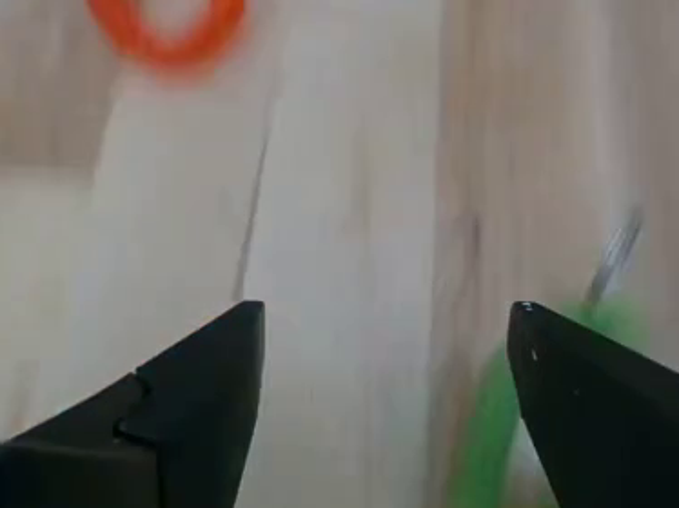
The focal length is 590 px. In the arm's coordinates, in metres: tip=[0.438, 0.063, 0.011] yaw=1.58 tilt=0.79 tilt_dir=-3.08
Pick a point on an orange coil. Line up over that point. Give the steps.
Orange coil: pixel (171, 55)
Spot straight below the gripper: (383, 351)
Error right in the image ≈ -0.056 m
Error up in the image ≈ 0.080 m
Image right, in the arm's axes = (cos(yaw), sin(yaw)) = (cos(1.58), sin(1.58)) = (-0.009, 1.000)
Image up, in the arm's axes = (-sin(yaw), cos(yaw)) = (-1.000, -0.009)
Move = error right × image right + error up × image up = -0.056 × (-0.009, 1.000) + 0.080 × (-1.000, -0.009) = (-0.079, -0.057) m
Target = tip + move = (0.438, 0.063) + (-0.079, -0.057) = (0.359, 0.006) m
Length of the move = √((-0.079)² + (-0.057)²) = 0.097 m
Lined up to begin with (within 0.02 m)? 0.097 ≥ 0.02, so no
